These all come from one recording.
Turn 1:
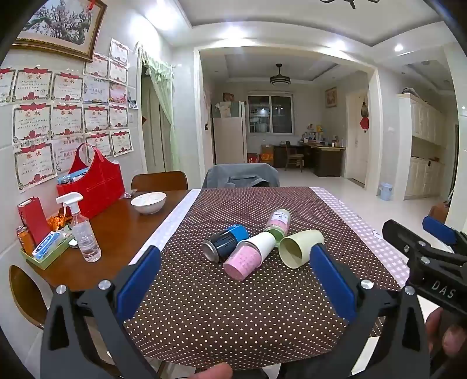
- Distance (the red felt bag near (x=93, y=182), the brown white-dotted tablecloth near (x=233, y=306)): 85.3 centimetres
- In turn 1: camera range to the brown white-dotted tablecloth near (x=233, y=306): 29.6 centimetres
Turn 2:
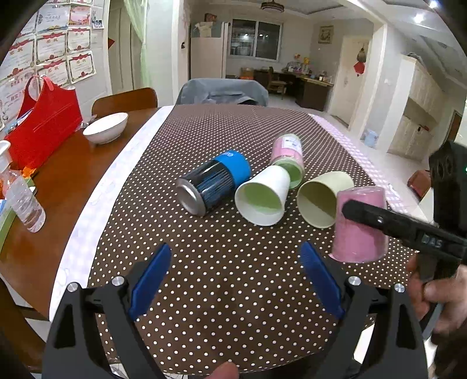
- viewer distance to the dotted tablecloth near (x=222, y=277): 20.5 centimetres
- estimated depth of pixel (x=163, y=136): 45.9 centimetres
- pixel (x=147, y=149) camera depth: 41.0 centimetres
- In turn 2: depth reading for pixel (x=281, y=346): 14.2 centimetres
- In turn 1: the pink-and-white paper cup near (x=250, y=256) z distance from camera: 36.5 centimetres
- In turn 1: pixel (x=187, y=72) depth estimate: 213.7 centimetres
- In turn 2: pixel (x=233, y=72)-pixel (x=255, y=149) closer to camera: pixel (x=255, y=149)
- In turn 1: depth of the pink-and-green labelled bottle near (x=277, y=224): 47.2 centimetres
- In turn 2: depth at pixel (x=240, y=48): 356.6 centimetres
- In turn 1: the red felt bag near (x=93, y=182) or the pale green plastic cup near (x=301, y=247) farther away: the red felt bag
